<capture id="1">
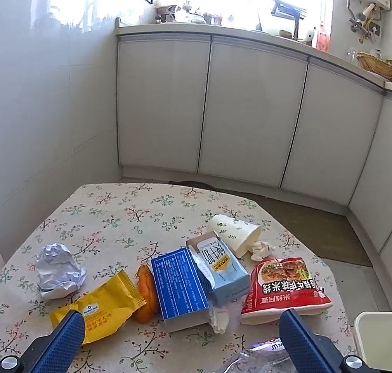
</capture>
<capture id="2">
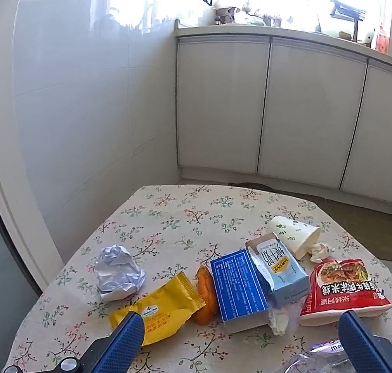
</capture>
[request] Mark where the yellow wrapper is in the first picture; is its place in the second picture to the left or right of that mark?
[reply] Right
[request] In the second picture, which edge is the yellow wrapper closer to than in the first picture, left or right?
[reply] Right
